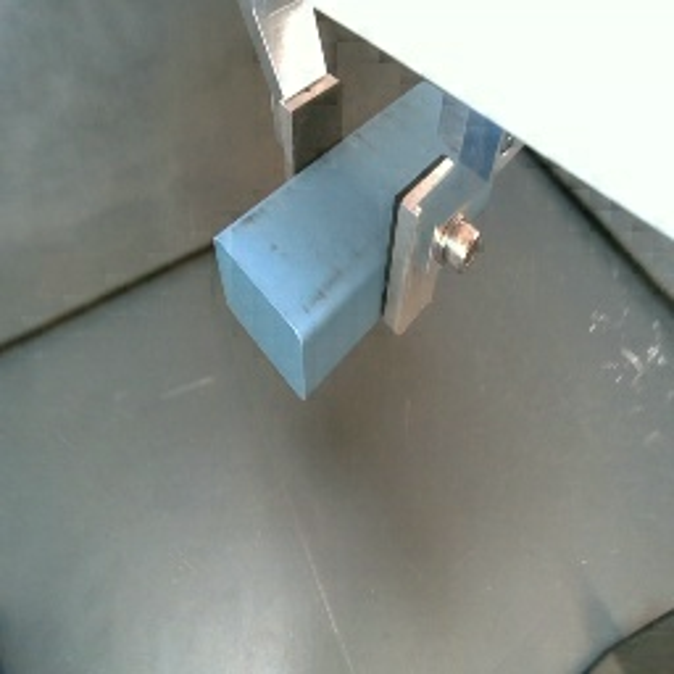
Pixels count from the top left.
Does point (235, 288) sit beyond the 30cm mark from the camera?
A. No B. Yes
-> A
Does point (206, 364) sit beyond the 10cm mark from the camera?
A. Yes B. No
-> A
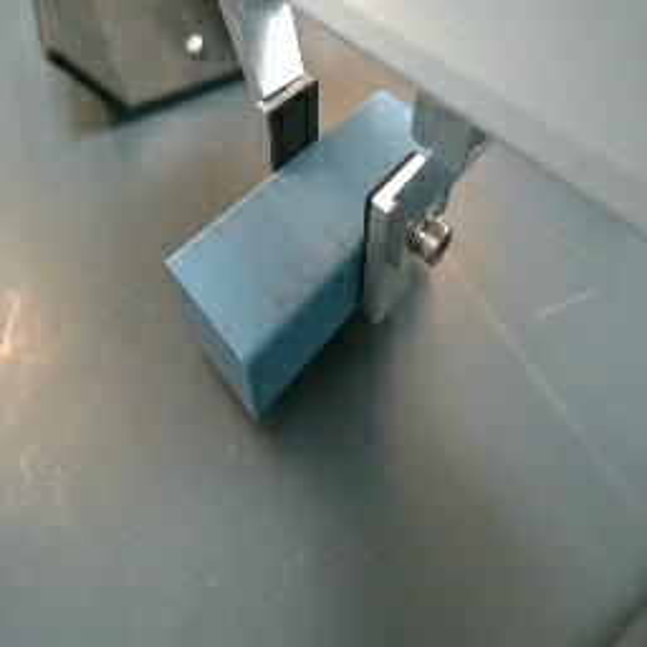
Does point (332, 327) sit beyond the 23cm mark from the camera?
A. Yes B. No
-> B
Does point (69, 448) sit beyond the 30cm mark from the camera?
A. No B. Yes
-> A
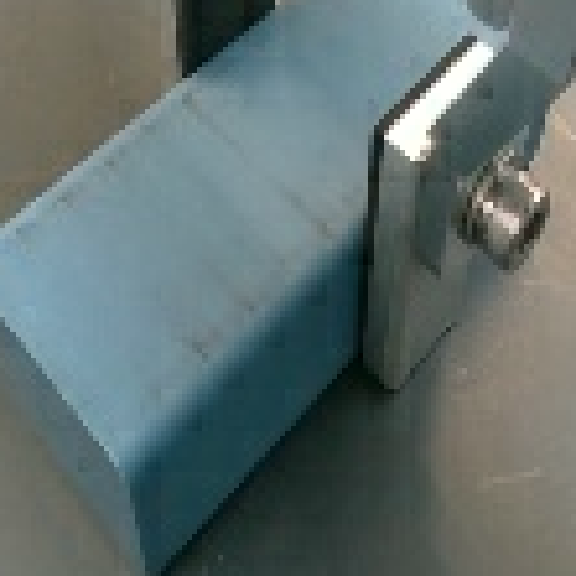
Does point (116, 262) sit beyond the 24cm mark from the camera?
A. No B. Yes
-> A
Does point (402, 334) sit beyond the 9cm mark from the camera?
A. Yes B. No
-> A
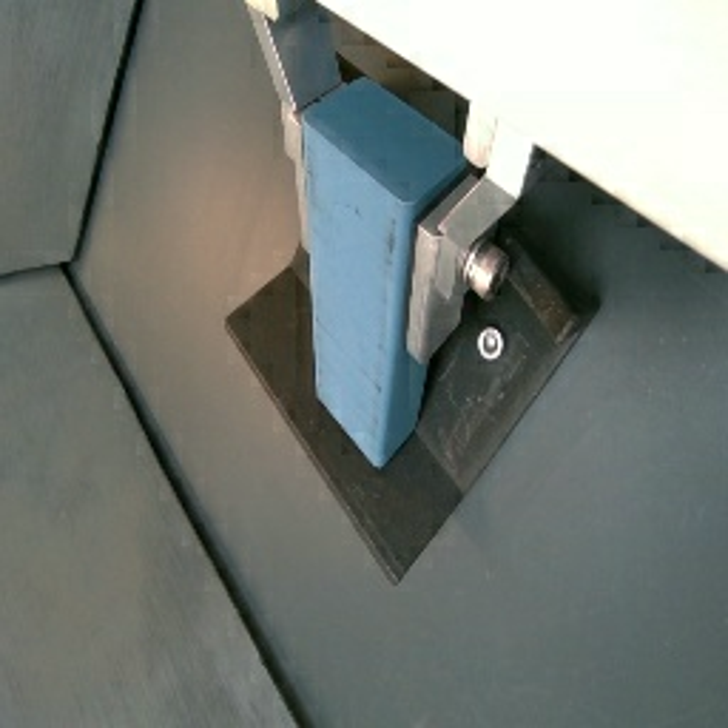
Does point (203, 100) sit beyond the 40cm mark from the camera?
A. Yes B. No
-> B
Does point (177, 75) sit beyond the 40cm mark from the camera?
A. No B. Yes
-> A
